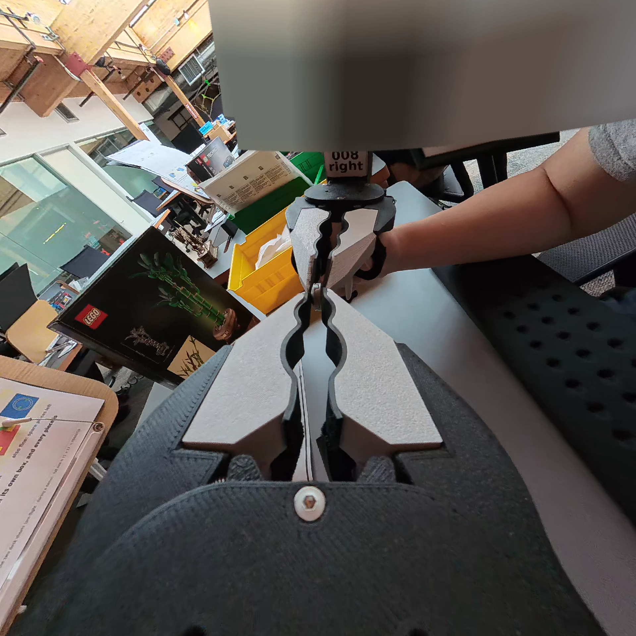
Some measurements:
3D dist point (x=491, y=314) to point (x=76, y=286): 278cm
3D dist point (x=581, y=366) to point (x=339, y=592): 29cm
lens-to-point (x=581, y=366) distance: 23cm
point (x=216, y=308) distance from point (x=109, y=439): 221cm
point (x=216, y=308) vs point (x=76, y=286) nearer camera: point (x=216, y=308)
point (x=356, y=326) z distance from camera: 10cm
